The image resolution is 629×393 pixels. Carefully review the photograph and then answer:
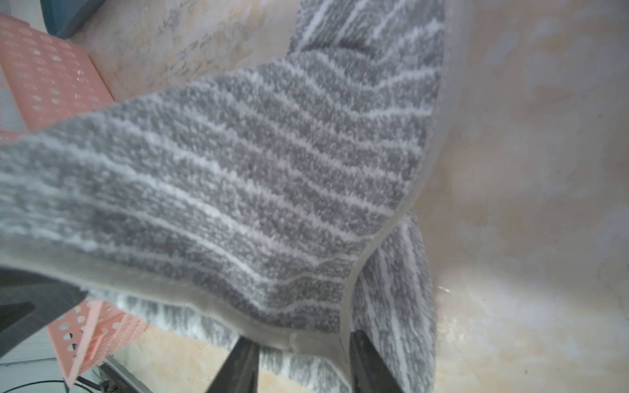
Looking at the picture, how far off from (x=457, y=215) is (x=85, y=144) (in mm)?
147

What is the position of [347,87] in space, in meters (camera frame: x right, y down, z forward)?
(0.015, -0.043, 0.089)

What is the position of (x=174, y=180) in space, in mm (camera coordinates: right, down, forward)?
(-42, -6, 68)

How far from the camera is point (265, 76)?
0.259 feet

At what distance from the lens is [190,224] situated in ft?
0.24

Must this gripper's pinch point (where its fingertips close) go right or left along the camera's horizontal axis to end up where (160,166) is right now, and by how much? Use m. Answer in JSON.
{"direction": "left", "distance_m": 0.046}

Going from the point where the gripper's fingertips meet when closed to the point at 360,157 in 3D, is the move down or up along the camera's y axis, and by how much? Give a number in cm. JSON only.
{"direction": "up", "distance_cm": 6.8}

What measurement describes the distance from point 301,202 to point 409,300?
8.1 centimetres

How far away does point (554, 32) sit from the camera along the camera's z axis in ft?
0.28

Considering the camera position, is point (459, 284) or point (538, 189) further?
point (459, 284)

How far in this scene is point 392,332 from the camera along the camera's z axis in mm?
115

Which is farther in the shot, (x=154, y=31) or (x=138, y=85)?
(x=138, y=85)

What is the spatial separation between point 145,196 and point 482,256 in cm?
14.3

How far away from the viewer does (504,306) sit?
106mm

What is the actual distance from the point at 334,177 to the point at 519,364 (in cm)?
12.5

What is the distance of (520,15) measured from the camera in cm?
8.9

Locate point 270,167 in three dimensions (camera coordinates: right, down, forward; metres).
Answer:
(-0.014, -0.011, 0.077)

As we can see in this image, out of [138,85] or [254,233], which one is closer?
[254,233]

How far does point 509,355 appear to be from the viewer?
0.355 ft

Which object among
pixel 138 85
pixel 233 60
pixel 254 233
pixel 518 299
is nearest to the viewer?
pixel 254 233

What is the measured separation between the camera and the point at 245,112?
75 mm

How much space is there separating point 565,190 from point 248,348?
13.8 centimetres

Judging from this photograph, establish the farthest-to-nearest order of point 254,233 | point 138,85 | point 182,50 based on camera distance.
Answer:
point 138,85 → point 182,50 → point 254,233

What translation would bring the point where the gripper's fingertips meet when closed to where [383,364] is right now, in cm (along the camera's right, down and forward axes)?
(2.3, -0.1, -2.3)

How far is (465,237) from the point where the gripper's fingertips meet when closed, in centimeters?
8.6

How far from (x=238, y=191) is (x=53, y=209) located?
0.161 feet

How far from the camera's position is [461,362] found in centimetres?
12.0
